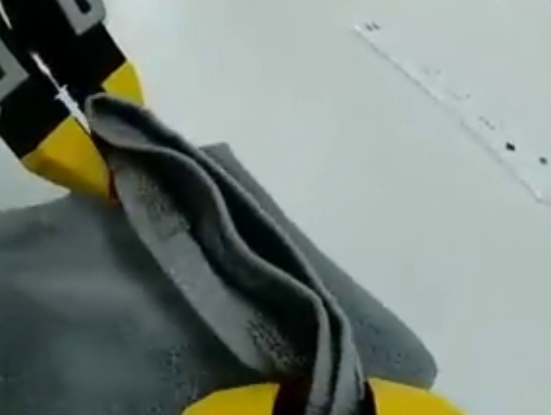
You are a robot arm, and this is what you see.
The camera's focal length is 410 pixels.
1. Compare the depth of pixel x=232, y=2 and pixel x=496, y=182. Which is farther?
pixel x=232, y=2
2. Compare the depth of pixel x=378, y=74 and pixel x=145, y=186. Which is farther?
pixel x=378, y=74
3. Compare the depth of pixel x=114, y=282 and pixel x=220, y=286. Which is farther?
pixel x=114, y=282
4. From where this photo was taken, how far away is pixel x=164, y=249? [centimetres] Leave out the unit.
14.9
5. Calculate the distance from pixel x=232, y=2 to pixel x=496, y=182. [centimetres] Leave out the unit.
33.1
